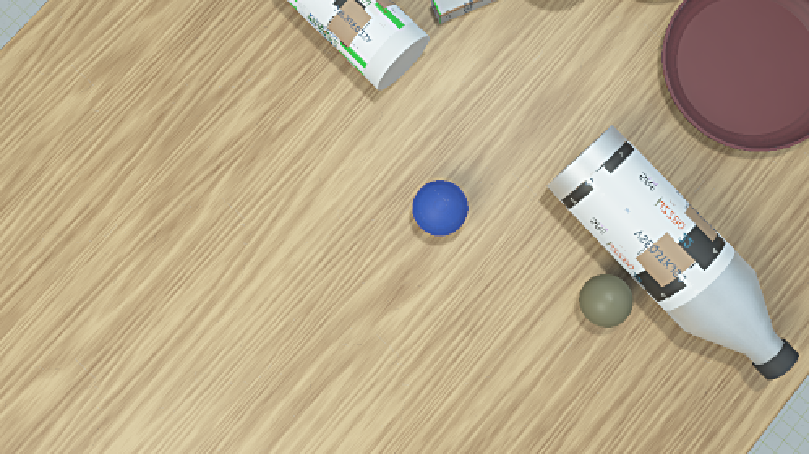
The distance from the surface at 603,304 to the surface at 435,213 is 0.139m.
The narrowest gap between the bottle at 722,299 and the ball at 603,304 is 0.007m.
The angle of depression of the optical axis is 86 degrees.
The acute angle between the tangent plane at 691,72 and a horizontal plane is 0 degrees.
